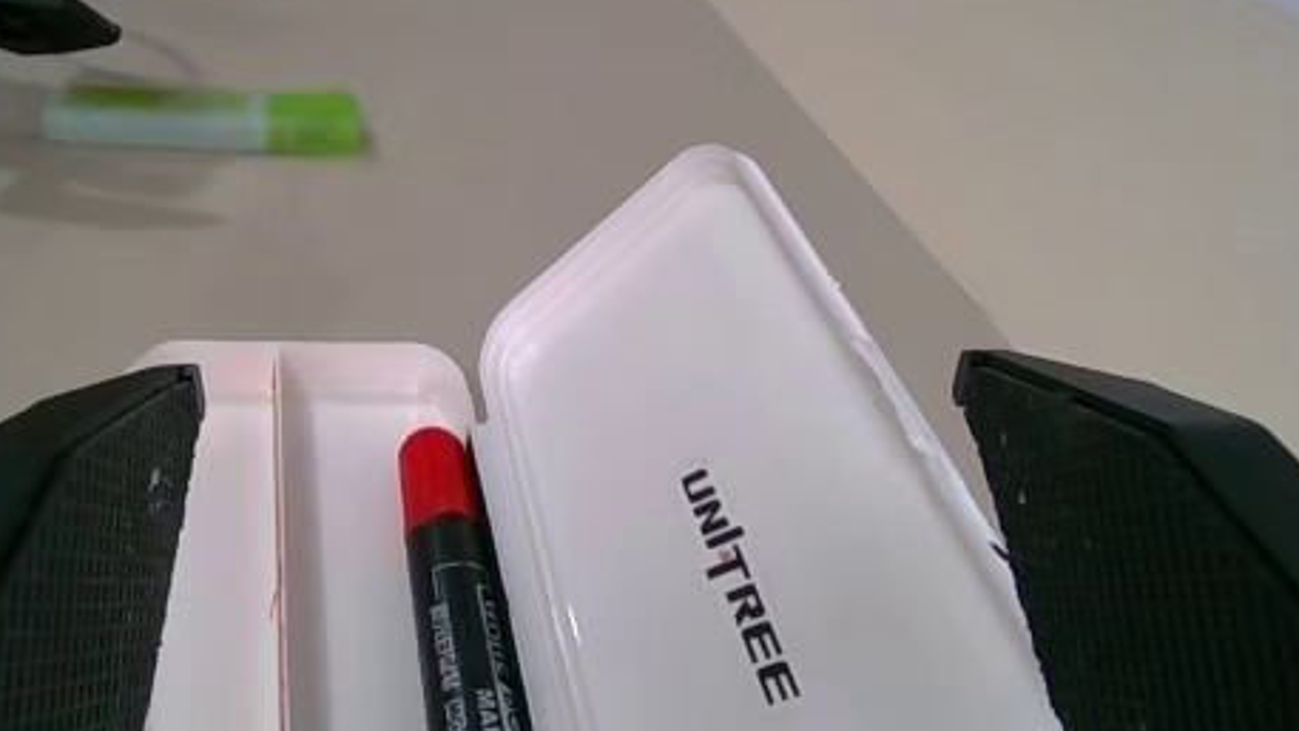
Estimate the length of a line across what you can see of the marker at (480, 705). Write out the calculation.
Physical span ~ 1.9 cm
Opposite edges: (428, 714), (521, 699)
Span in pixels = sqrt((521 - 428)**2 + (714 - 699)**2) = 94 px
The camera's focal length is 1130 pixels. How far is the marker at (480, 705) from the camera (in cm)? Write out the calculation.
Distance = focal length * physical span / span in pixels = 1130 * 1.9 / 94 = 22.8 cm
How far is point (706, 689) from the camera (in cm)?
20.5
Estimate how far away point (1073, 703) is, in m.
0.084
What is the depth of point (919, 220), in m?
0.458
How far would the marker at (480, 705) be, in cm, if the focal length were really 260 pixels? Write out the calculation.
Distance = focal length * physical span / span in pixels = 260 * 1.9 / 94 = 5.3 cm
